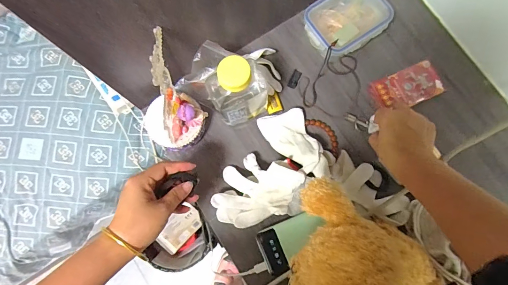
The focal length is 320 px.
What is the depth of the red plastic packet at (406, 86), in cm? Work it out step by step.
Endpoints: (374, 101), (438, 75)
Real size ≈ 11.0 cm
Size in pixels = √((438 - 374)² + (101 - 75)²) = 69 px
Depth = focal length × real size / size in pixels = 320 × 11.0 / 69 = 51.0 cm
